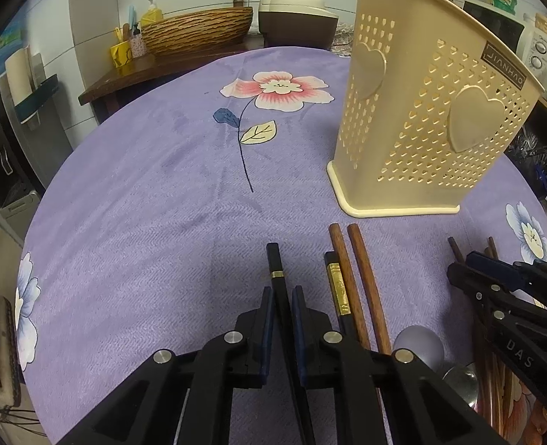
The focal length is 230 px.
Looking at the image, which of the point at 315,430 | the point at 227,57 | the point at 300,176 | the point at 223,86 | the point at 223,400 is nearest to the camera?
the point at 223,400

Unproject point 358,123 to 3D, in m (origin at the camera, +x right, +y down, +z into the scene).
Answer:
(0.051, -0.061, 0.125)

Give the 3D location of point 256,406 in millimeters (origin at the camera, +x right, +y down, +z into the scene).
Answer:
(-10, 92, 89)

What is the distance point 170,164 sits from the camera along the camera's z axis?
0.619 ft

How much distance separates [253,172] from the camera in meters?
0.184

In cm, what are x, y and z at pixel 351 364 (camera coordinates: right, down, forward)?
(2.3, 4.3, 5.8)

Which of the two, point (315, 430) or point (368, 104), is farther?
point (368, 104)

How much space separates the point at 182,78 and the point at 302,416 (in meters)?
0.463

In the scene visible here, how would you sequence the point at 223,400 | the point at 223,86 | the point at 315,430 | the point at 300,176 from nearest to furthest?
1. the point at 223,400
2. the point at 315,430
3. the point at 300,176
4. the point at 223,86

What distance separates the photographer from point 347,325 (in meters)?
0.112

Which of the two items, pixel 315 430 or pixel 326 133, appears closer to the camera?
pixel 315 430

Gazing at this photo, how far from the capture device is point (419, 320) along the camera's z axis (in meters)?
0.115

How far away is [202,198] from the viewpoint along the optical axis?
0.544ft

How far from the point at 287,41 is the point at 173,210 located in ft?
2.002

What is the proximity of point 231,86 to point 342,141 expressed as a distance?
8.91 inches

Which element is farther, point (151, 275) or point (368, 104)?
point (151, 275)

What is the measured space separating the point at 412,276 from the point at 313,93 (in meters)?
0.273

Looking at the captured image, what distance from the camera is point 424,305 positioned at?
121 millimetres

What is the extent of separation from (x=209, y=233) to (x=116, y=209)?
90 millimetres

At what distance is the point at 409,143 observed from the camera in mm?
109

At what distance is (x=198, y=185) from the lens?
174mm

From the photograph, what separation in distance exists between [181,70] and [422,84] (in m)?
0.650

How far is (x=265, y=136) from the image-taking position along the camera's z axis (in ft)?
0.706
